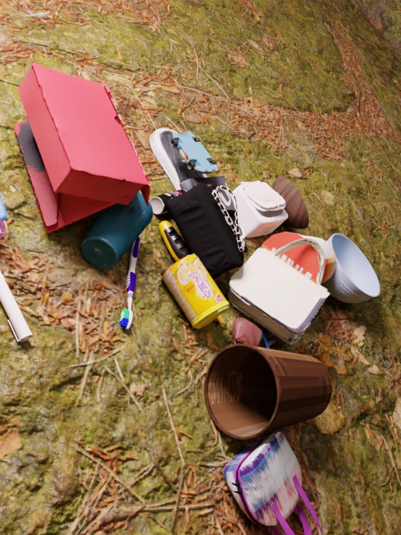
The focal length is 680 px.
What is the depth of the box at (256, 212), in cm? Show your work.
Edge pixels: (255, 180), (266, 234)
Actual span ≈ 10.6 cm
Span in the image = √((266 − 255)² + (234 − 180)²) = 55 px
Distance = focal length × actual span / span in the image = 680 × 10.6 / 55 = 131.1 cm
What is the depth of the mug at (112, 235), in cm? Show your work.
Edge pixels: (141, 193), (89, 263)
Actual span ≈ 13.2 cm
Span in the image = √((141 − 89)² + (263 − 193)²) = 87 px
Distance = focal length × actual span / span in the image = 680 × 13.2 / 87 = 103.2 cm
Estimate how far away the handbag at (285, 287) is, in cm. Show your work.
Edge pixels: (314, 238), (255, 322)
Actual span ≈ 17.4 cm
Span in the image = √((314 − 255)² + (322 − 238)²) = 103 px
Distance = focal length × actual span / span in the image = 680 × 17.4 / 103 = 114.9 cm
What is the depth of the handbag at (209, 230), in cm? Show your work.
Edge pixels: (195, 184), (240, 266)
Actual span ≈ 15.7 cm
Span in the image = √((240 − 195)² + (266 − 184)²) = 94 px
Distance = focal length × actual span / span in the image = 680 × 15.7 / 94 = 113.6 cm
